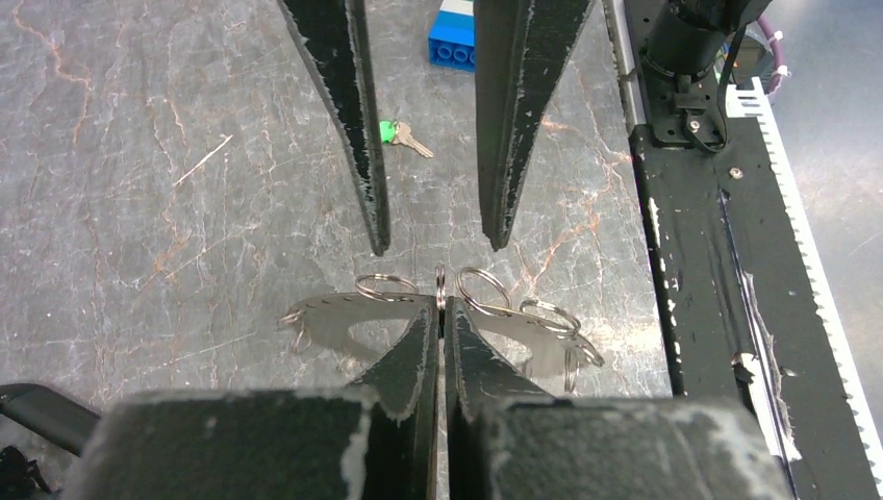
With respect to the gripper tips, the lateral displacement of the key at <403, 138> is 3.7 cm to the left.
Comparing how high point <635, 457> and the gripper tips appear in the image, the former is lower.
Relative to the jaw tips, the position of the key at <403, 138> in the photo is higher.
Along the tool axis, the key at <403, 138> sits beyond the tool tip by 26.2 cm.
